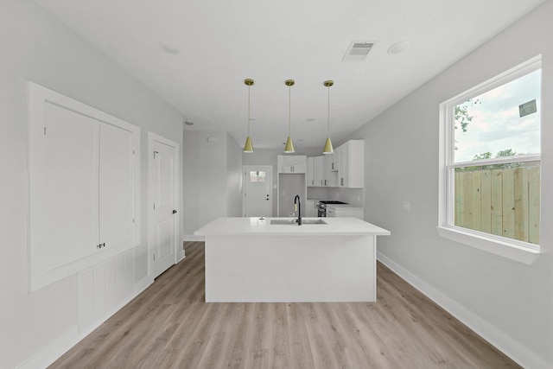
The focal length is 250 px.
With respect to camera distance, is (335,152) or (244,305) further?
(335,152)

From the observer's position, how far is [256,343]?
2.12m

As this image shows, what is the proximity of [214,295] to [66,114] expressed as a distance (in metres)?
2.28

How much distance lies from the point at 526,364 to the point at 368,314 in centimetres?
117

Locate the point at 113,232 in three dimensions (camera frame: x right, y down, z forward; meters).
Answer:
(-1.70, 0.50, 2.57)

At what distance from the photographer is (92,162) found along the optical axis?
2270 mm

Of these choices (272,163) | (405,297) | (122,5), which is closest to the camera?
(122,5)

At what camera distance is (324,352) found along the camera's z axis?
79.2 inches

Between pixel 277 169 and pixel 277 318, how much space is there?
601 cm

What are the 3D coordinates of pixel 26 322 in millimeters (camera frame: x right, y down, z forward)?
(-1710, 945, 1682)

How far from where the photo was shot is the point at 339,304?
2.82m

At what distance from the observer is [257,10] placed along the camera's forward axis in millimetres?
1813

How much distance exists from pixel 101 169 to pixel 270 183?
20.3 ft

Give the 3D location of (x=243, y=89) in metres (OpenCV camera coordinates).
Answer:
(-0.45, -1.27, 3.29)

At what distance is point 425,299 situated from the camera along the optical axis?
2926mm

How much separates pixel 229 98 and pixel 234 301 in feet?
9.05

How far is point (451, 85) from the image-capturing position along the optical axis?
264cm

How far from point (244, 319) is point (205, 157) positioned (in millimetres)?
4044

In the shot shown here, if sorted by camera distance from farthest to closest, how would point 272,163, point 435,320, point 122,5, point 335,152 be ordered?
point 272,163, point 335,152, point 435,320, point 122,5

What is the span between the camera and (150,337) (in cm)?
221

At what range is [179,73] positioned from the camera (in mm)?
2842

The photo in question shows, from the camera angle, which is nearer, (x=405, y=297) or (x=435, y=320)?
(x=435, y=320)

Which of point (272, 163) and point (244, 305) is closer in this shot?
point (244, 305)
